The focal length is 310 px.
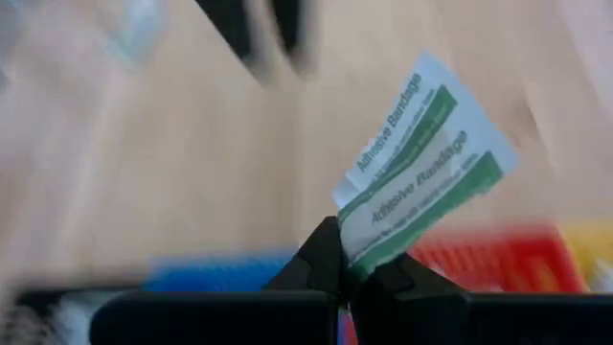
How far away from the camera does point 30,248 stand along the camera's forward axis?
0.956 ft

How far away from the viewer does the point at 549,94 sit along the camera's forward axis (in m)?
0.251

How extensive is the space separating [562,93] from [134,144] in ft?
1.297

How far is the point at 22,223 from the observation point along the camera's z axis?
0.306m

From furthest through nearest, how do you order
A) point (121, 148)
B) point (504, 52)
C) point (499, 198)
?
point (121, 148) → point (504, 52) → point (499, 198)

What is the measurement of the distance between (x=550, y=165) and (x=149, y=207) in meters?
0.332

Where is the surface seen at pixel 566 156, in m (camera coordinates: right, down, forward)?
(0.193, -0.014, 0.228)

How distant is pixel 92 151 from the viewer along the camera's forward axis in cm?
32.8

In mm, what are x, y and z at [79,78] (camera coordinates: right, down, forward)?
(-285, -122, 385)

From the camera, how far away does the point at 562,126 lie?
23.8 centimetres

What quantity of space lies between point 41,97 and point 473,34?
50.1 centimetres

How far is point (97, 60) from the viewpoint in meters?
0.393

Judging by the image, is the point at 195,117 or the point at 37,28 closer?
the point at 195,117

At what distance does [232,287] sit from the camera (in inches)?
7.28

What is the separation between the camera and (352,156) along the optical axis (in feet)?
0.869

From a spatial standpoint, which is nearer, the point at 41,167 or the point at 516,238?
the point at 516,238

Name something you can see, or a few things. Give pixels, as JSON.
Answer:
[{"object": "bandage wrapper", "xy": [419, 165]}]

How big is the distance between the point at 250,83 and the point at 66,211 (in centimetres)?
22.1
